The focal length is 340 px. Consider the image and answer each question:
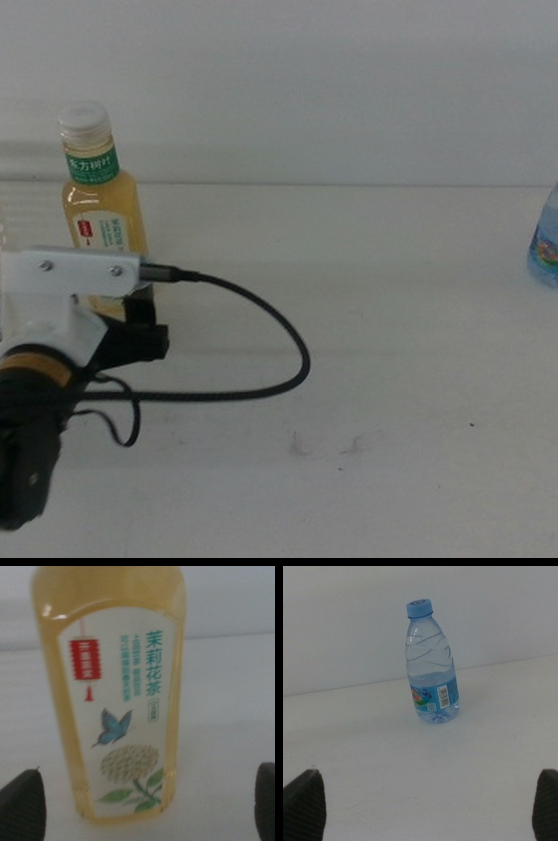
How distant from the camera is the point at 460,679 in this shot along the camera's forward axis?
610 mm

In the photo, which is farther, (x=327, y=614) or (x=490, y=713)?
(x=327, y=614)

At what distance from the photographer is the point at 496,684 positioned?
568mm

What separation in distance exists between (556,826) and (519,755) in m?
0.306

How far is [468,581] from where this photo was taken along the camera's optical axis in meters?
0.566

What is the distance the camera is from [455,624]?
60.2cm

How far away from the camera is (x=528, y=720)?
460 mm

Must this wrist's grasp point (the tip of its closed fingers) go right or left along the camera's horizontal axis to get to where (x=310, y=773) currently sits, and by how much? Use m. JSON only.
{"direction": "left", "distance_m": 0.038}

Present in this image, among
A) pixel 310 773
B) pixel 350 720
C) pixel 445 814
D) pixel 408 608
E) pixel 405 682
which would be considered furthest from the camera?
pixel 405 682

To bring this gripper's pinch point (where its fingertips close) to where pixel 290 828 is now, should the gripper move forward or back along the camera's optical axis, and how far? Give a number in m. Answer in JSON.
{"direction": "back", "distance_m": 0.029}

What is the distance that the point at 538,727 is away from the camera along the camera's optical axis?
44.2 centimetres

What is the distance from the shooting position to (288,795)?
9.4 cm

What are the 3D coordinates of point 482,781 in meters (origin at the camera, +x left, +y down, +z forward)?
(-0.066, 0.083, 0.371)

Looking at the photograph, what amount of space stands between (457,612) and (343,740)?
288 mm

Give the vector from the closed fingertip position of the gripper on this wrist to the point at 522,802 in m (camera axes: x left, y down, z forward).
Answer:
(-0.095, 0.062, 0.217)

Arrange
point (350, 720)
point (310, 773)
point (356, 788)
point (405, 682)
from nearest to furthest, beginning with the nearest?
1. point (310, 773)
2. point (356, 788)
3. point (350, 720)
4. point (405, 682)

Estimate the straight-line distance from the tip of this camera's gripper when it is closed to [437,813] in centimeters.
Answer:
23.5

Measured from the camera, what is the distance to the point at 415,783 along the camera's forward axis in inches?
15.20

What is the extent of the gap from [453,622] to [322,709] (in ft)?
0.896

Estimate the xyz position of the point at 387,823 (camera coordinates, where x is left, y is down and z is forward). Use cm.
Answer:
(3.2, 11.8, 34.0)

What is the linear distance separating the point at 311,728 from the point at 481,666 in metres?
0.320

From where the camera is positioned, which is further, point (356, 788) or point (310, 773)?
point (356, 788)

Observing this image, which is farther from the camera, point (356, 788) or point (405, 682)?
point (405, 682)

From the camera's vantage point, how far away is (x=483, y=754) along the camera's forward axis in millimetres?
411

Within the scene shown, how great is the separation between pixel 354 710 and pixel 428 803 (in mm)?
264

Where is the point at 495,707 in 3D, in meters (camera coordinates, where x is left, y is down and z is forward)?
(-0.109, 0.005, 0.505)

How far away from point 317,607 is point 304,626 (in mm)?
43
